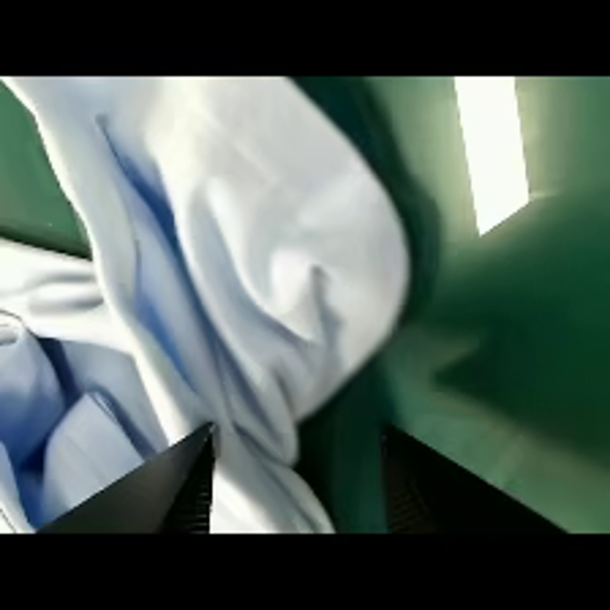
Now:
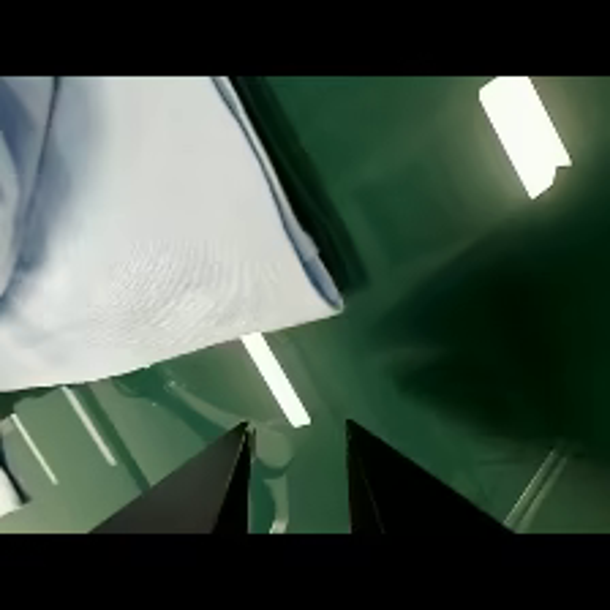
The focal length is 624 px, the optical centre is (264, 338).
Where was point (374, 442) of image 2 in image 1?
on the gripper
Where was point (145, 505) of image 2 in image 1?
on the gripper
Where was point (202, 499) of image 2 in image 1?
on the gripper
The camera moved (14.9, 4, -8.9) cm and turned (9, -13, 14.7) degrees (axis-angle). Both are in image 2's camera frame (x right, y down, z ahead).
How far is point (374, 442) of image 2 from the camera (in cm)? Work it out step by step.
Match in image 1: it moves with the camera, so can't triangulate
Depth by eye: about 17.4 cm
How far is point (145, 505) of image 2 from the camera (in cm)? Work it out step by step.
Match in image 1: it moves with the camera, so can't triangulate
Depth by eye: about 13.8 cm
